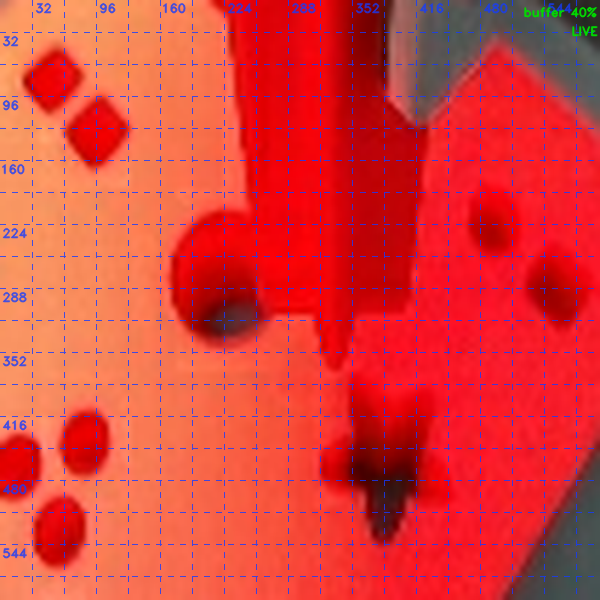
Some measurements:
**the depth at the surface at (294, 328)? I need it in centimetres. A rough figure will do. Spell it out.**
twenty-eight centimetres

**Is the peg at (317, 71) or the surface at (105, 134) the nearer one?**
the peg at (317, 71)

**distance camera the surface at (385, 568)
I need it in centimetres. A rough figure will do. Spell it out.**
twenty-five centimetres

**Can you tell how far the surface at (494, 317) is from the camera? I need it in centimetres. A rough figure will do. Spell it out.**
twenty-eight centimetres

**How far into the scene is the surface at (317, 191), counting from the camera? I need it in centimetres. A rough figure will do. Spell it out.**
sixteen centimetres

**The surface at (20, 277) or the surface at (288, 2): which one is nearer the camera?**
the surface at (288, 2)

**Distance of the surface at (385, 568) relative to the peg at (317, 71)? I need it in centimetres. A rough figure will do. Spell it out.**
fourteen centimetres

